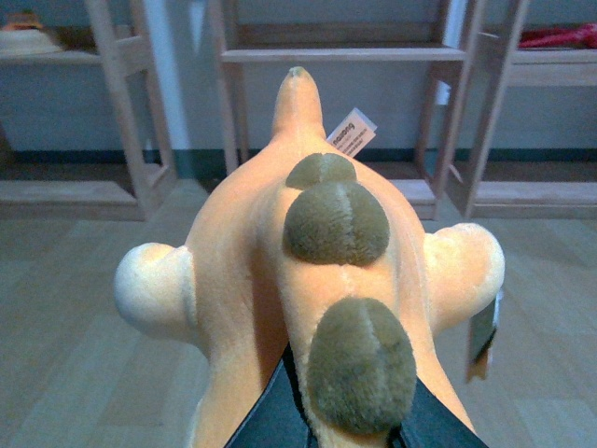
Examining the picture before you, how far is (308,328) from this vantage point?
0.220ft

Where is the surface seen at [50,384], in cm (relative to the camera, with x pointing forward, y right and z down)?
(70.5, -47.5, 30.0)

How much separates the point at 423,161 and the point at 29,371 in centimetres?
128.3

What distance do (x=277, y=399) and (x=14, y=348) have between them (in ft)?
3.12

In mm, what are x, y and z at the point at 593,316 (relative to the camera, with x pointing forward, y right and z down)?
(824, 663, 200)

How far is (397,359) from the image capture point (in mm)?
61

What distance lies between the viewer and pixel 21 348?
773 mm

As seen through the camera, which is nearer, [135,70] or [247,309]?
[247,309]

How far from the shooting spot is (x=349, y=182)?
80 millimetres

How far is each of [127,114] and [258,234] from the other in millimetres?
1171

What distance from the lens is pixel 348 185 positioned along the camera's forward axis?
78 mm

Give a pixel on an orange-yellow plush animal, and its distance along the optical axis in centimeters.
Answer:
[252, 252], 10.8 centimeters

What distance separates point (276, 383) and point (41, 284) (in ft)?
3.59

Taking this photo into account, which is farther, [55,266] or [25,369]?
[55,266]

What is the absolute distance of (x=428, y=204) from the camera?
3.923 feet

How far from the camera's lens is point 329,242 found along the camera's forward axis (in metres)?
0.07

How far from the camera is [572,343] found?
2.520 feet

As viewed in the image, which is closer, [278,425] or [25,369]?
[278,425]
